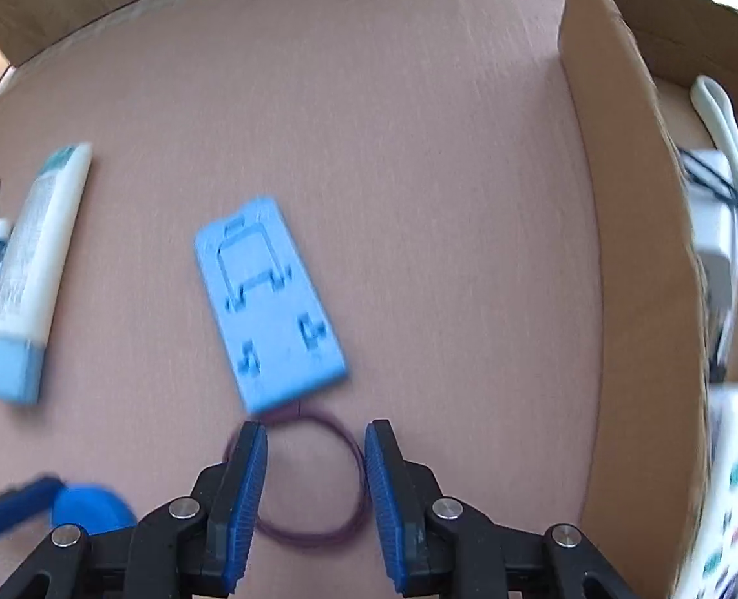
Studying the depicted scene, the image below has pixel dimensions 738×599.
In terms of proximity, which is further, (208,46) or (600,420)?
(208,46)

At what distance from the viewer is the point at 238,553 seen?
0.220 ft

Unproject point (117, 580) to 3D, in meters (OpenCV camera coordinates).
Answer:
(-0.048, 0.056, 0.052)

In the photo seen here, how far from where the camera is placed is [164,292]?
14.7 centimetres

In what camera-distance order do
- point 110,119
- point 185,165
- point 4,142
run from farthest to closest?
point 4,142, point 110,119, point 185,165

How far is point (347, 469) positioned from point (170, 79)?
0.736 feet

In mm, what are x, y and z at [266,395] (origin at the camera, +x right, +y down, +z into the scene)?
(-33, 31, 124)

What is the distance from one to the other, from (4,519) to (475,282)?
0.219 metres

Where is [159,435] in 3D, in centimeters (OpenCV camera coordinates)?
(-7.9, 5.2, 13.1)

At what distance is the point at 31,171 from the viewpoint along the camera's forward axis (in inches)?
7.52

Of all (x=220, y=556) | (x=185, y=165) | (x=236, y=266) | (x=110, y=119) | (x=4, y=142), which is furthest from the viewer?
(x=4, y=142)

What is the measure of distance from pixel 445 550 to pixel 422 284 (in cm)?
8.6

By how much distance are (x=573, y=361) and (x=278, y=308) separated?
102mm

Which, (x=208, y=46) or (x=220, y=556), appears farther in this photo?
(x=208, y=46)

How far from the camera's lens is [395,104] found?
15.7 cm

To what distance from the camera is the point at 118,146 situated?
6.99 inches

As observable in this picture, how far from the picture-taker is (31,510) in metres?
0.110

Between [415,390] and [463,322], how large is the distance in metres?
0.027

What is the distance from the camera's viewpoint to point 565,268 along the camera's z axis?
129mm

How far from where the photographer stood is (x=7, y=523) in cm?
9.8

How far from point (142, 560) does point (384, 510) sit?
56mm

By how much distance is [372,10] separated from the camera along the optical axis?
179 millimetres

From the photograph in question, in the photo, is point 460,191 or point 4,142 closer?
point 460,191
